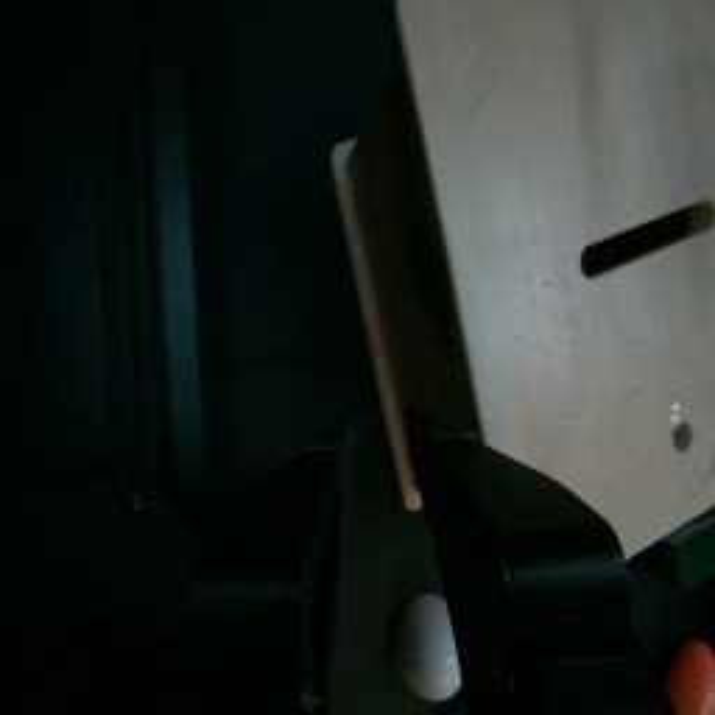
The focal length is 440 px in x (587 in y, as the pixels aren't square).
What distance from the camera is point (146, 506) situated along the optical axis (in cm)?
18.9

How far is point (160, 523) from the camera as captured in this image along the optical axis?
7.47 inches

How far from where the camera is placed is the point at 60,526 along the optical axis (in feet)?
0.590

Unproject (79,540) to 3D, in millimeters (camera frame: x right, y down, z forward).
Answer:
(-117, 57, 182)

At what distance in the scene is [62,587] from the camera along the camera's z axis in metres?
0.180

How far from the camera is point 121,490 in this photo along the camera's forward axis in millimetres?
187

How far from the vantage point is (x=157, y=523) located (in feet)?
0.622

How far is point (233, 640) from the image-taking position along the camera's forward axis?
0.229ft

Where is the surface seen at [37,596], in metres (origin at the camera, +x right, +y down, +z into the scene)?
(-0.132, 0.072, 0.177)

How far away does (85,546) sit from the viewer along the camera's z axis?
18.2cm

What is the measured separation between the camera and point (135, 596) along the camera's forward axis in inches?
7.34
